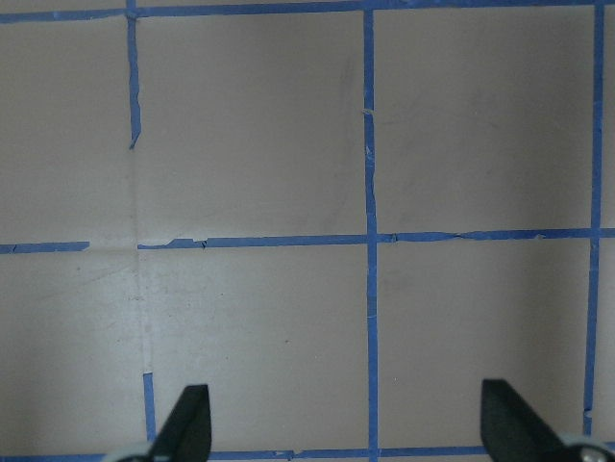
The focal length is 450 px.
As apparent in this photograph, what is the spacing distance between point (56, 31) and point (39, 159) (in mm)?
133

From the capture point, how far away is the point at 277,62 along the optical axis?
1.510ft

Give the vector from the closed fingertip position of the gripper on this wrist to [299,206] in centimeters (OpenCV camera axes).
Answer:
(-2.3, -8.4, 31.3)

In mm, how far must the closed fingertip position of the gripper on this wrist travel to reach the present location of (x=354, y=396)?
355

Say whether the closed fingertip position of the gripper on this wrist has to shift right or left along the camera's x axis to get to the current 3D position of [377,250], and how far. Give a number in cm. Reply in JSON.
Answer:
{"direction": "right", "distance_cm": 6.0}

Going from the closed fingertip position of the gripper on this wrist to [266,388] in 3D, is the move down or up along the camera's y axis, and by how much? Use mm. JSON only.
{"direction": "down", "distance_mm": 115}

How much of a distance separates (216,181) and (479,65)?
29.8 centimetres

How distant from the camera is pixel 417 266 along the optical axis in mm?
478

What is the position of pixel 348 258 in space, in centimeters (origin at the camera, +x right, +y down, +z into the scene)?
(4.1, 2.9, 47.8)

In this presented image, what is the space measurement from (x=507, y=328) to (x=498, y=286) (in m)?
0.048

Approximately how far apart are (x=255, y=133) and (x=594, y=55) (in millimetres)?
359

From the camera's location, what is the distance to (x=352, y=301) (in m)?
0.482

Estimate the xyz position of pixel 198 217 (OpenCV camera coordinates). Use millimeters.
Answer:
(-118, -15, 475)

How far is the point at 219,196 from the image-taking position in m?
0.473

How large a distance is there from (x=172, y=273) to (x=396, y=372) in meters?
0.265

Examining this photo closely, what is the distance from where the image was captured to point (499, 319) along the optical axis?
48.2 centimetres

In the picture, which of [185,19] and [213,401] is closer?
[185,19]

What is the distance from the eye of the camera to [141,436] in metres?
0.497

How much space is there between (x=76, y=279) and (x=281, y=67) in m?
0.314

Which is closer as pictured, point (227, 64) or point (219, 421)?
point (227, 64)

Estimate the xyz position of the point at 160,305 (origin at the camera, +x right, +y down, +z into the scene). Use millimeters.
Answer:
(-161, 81, 484)

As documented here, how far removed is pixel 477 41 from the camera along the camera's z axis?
0.457 metres

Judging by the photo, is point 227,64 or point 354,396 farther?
point 354,396

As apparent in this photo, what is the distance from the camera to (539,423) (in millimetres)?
115

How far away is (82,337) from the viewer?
0.487 m
